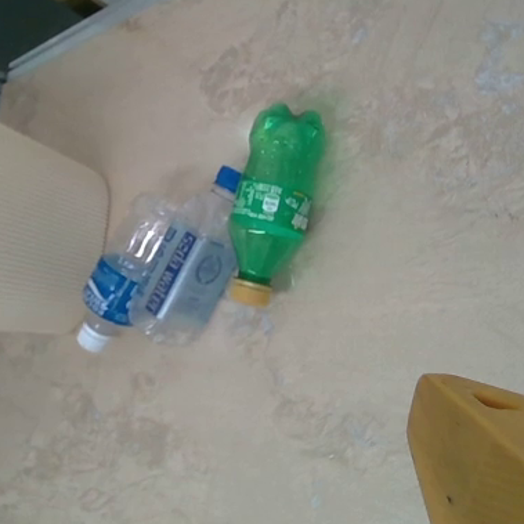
Width across the green bottle, please. I need it in centimetres. Format: JSON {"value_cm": 5.8}
How long is the green bottle, as best you can tell (centimetres)? Format: JSON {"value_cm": 15.2}
